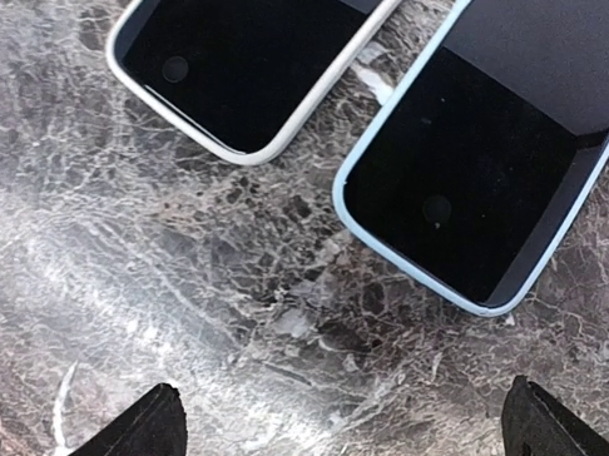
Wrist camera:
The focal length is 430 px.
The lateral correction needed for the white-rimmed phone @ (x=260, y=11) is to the left.
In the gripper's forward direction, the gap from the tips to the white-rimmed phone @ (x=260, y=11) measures 0.080 m.
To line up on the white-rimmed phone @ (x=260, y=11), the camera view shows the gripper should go up.
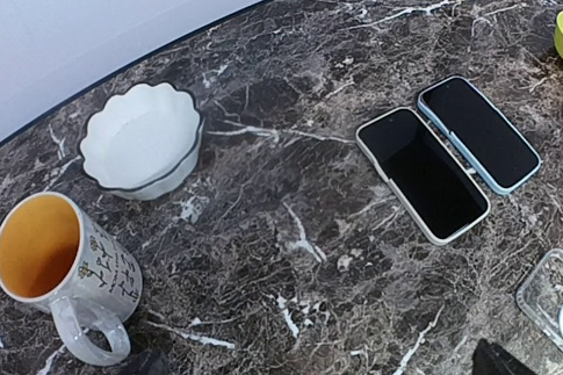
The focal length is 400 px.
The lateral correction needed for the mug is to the left.
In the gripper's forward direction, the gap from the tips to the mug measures 0.164 m.
